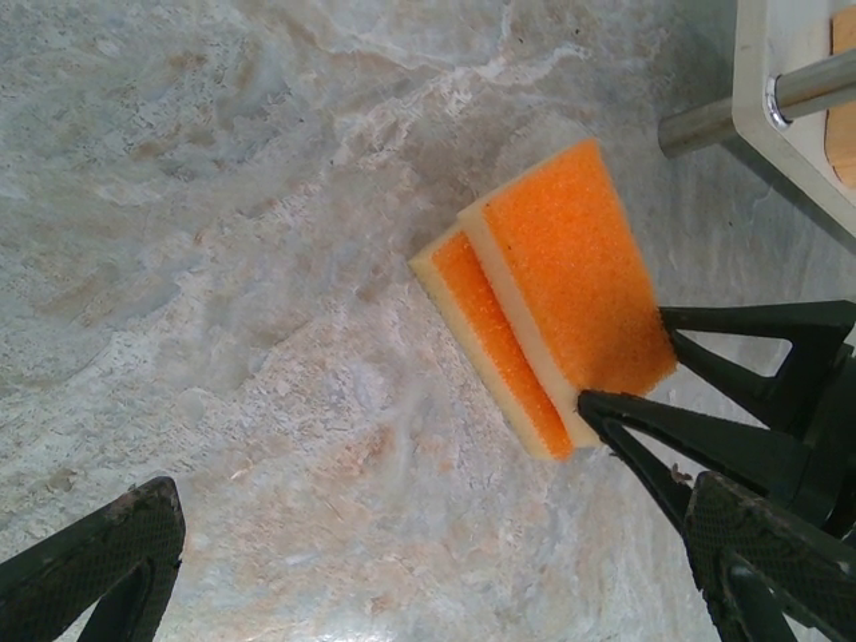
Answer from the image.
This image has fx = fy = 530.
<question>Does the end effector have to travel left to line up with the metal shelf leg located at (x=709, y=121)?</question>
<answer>No.</answer>
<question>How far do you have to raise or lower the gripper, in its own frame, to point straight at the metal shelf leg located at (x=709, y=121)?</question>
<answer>Move 38 millimeters up.</answer>
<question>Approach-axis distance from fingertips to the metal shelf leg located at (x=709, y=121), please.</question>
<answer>About 259 millimeters along the axis.</answer>
